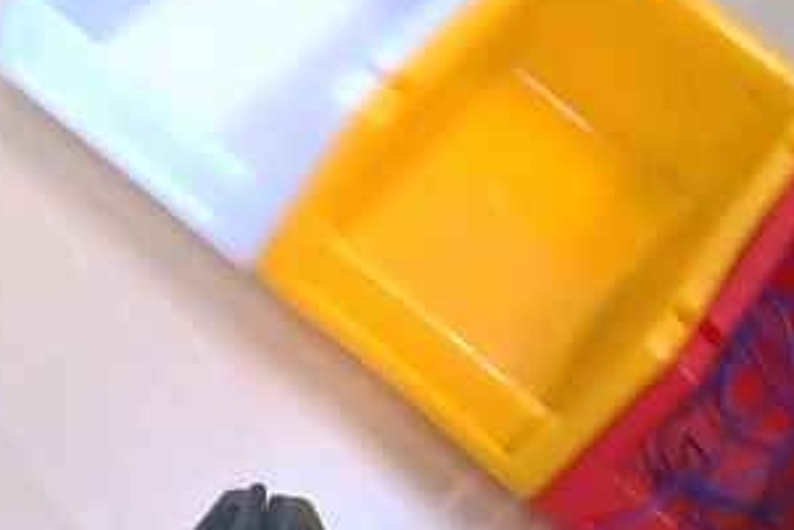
The yellow bin @ (518, 233) sits toward which compass direction, west or east, if this photo was taken with the camera level and looking south?
west

If you stood where the camera is, facing the same way, which way, left or right, would you turn your head to look straight at the yellow bin @ (518, 233)?
right

